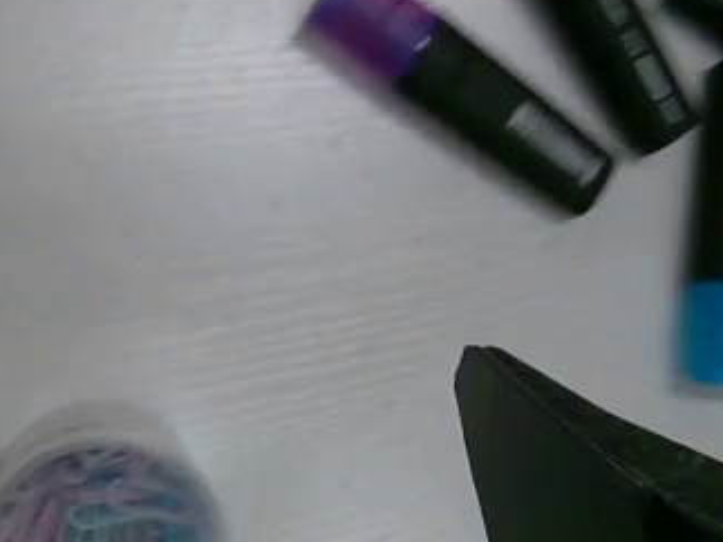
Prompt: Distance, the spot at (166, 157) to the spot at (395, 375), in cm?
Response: I get 9.4 centimetres.

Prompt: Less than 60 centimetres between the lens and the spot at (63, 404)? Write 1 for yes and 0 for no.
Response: 1

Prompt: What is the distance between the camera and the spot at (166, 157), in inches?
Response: Its depth is about 9.8 inches.

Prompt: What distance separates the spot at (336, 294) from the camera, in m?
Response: I'd say 0.263 metres.

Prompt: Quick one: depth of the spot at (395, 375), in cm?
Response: The depth is 26.8 centimetres.

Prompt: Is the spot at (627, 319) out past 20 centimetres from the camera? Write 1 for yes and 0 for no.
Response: 1

